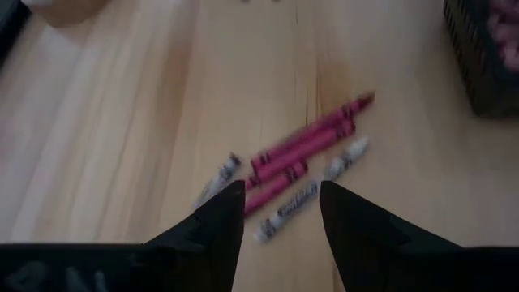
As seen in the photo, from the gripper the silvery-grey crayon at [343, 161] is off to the right.
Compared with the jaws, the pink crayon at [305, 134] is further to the right in the image.
